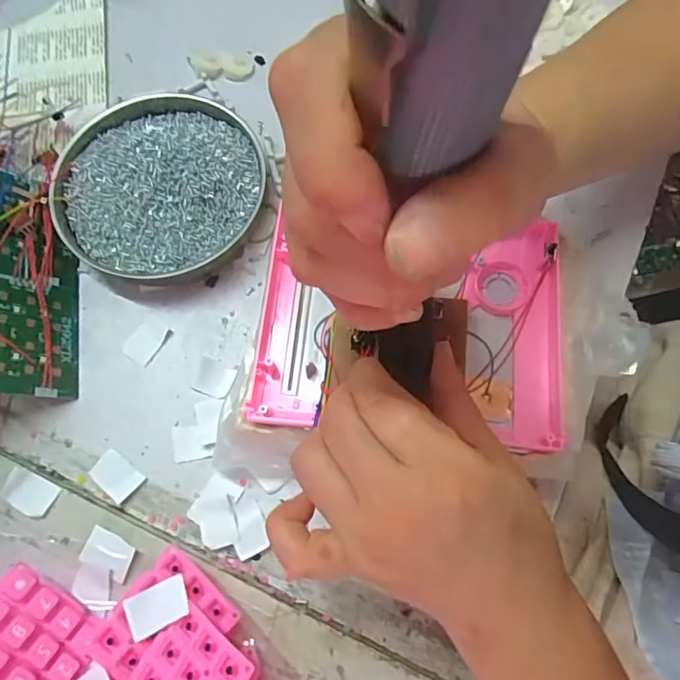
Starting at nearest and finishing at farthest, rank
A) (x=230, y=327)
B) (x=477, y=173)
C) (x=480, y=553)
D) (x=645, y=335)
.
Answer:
(x=477, y=173)
(x=480, y=553)
(x=645, y=335)
(x=230, y=327)

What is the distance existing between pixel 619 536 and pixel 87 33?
523 millimetres

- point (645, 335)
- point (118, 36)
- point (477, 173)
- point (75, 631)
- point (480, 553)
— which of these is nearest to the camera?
point (477, 173)

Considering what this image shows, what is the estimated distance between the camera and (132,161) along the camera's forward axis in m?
0.351

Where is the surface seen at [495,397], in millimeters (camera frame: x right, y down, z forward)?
(85, 31, 287)

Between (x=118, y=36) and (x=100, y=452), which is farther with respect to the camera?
(x=118, y=36)

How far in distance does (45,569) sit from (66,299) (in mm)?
160

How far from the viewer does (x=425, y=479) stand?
19.5 cm

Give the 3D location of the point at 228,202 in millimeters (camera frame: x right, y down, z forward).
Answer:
(-74, -91, 348)

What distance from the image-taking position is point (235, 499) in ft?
0.990

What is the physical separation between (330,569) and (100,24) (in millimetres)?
428

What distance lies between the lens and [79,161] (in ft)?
1.151

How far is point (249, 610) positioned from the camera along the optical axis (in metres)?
0.276

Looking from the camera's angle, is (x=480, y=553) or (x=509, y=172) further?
(x=480, y=553)

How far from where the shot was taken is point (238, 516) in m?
0.297

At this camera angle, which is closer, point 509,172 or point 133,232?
point 509,172

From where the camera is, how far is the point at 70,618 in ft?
0.850

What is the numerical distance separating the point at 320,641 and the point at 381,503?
119mm

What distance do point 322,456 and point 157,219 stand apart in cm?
21.8

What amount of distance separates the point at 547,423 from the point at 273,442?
5.70 inches

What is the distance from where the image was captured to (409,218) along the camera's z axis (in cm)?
12.7

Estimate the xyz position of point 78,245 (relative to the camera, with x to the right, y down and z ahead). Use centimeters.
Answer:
(-16.8, -6.0, 33.8)

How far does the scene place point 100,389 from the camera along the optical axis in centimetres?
32.5
